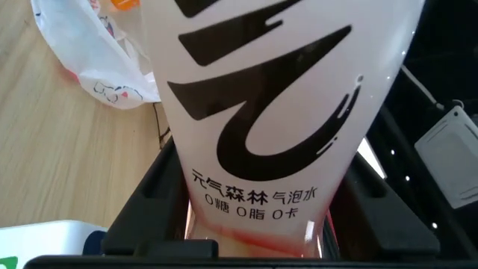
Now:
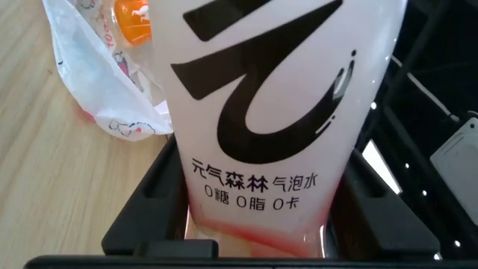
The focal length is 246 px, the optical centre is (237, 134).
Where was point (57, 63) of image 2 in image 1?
[35, 14]
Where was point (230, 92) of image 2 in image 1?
moved
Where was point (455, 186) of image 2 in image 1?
[437, 172]
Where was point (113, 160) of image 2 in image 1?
[98, 125]
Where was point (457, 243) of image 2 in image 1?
[434, 225]
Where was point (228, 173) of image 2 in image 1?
moved
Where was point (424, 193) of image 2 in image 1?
[407, 178]
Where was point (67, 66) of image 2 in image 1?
[46, 18]
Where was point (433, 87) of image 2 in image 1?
[421, 76]
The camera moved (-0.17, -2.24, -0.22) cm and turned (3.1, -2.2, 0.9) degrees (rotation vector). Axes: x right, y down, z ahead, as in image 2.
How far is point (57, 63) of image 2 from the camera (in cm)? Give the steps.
Match in image 1: (35, 14)
Lens distortion: small
Corrected for the turn = (35, 14) rotated by (-3.1, 2.2, -0.9) degrees = (53, 36)
Disparity in y = 36 - 63 = -27 px
Pixels from centre = 36 - 134 = -98 px
Depth = (focal length * move down - pixels from centre * move ahead) / disparity = (246 * (-2.24) - (-98) * (-0.22)) / (-27) = (-551.04 - 21.56) / (-27) = -572.6 / (-27) = 21.2 cm
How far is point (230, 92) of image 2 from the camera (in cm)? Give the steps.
Match in image 1: it moved, so can't triangulate
Depth: about 5.9 cm
